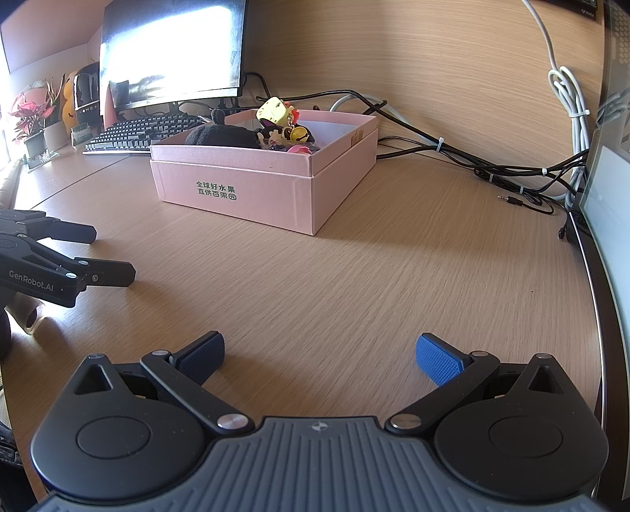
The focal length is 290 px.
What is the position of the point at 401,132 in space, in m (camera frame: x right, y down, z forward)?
(0.119, -0.203, 0.392)

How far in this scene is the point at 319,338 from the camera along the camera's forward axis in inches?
6.17

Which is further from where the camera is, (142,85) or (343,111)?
(142,85)

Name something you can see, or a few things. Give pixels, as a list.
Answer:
- potted plant (32, 122)

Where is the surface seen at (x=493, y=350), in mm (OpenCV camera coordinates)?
(100, 47, 146)

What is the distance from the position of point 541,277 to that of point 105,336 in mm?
327

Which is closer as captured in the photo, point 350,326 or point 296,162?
point 350,326

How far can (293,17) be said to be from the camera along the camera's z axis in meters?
0.39

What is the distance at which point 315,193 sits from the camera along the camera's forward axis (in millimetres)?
215

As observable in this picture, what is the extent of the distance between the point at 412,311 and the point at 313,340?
0.206 feet

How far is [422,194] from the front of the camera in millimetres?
297

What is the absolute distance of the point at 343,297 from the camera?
18.1cm

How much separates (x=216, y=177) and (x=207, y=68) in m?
0.34

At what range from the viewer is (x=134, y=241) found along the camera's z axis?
0.755 feet

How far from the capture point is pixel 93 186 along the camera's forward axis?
0.36 meters

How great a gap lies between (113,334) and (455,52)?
480 mm

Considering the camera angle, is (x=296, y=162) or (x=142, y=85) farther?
(x=142, y=85)

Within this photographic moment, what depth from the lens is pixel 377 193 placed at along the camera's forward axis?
295 mm
